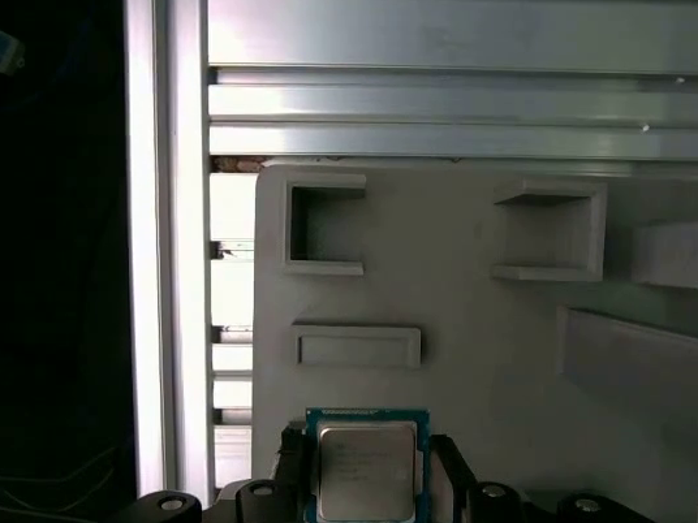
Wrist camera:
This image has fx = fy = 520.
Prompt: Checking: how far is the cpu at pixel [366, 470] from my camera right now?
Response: 15.1 cm

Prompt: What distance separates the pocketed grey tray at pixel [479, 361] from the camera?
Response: 23.9 cm

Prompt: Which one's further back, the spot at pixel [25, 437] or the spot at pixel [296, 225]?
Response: The spot at pixel [25, 437]

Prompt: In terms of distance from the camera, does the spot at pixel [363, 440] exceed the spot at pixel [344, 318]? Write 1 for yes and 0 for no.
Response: 0

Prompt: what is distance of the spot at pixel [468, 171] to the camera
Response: 23.7 cm

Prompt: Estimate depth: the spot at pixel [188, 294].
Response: 24.2 cm

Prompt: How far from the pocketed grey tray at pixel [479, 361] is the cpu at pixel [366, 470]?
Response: 10.5 cm

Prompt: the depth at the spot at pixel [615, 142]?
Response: 24.5 cm

